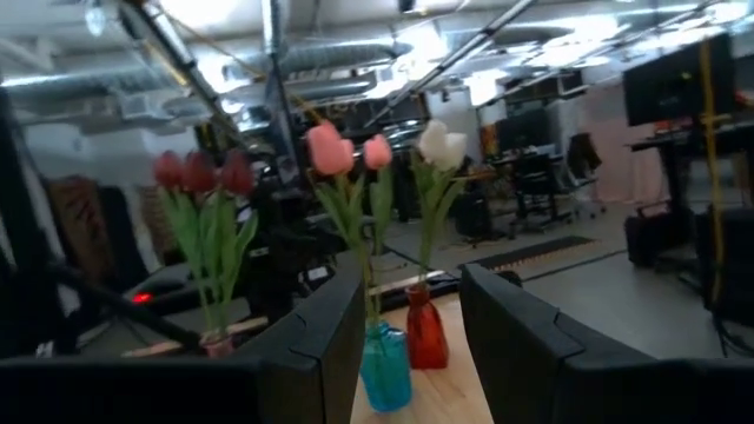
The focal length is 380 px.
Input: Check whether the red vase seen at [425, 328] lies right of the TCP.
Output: Yes.
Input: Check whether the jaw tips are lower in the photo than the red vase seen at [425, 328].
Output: No.
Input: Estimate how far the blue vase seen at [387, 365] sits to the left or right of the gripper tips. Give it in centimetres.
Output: Left by 0.4 centimeters.
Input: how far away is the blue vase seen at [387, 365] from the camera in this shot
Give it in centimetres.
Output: Around 44.0 centimeters.
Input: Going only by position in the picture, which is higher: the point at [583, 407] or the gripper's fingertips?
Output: The gripper's fingertips.
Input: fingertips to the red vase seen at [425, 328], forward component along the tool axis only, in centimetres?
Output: Around 33.8 centimeters.
